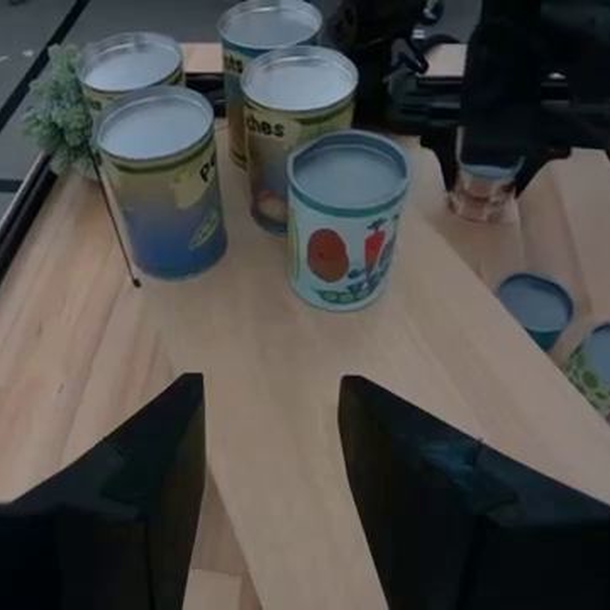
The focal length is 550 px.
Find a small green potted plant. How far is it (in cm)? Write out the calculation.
Position in the image: (56, 124)
Endpoints: (51, 47), (60, 174)
Size in the image = sqrt((60 - 51)^2 + (174 - 47)^2) = 127 px
Physical size: about 13.5 cm
Depth = focal length * physical size / size in the image = 550 * 13.5 / 127 = 58.5 cm
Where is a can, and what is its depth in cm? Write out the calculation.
Position in the image: (155, 124)
Endpoints: (149, 88), (170, 279)
Size in the image = sqrt((170 - 149)^2 + (279 - 88)^2) = 192 px
Physical size: about 11.5 cm
Depth = focal length * physical size / size in the image = 550 * 11.5 / 192 = 32.9 cm
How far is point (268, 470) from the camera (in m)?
0.28
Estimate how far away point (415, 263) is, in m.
0.35
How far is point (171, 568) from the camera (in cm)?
7.4
